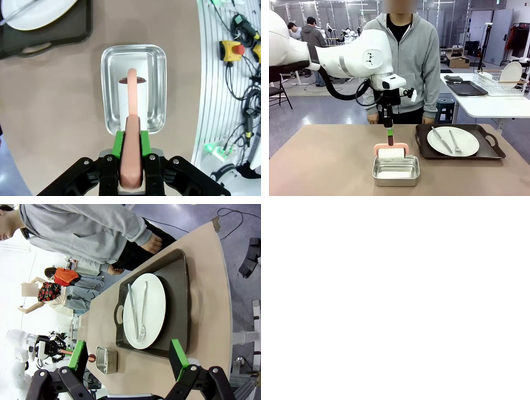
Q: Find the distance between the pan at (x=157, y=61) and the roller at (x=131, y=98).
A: 6.7 in
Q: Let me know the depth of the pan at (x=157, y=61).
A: 12.4 in
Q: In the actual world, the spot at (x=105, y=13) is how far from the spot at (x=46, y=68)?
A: 7.3 in
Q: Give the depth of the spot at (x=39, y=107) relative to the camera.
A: 13.0 in
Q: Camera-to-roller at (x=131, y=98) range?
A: 7.1 in
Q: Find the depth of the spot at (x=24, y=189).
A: 54.5 in
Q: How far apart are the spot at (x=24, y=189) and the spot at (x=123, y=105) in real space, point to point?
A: 87.9 in
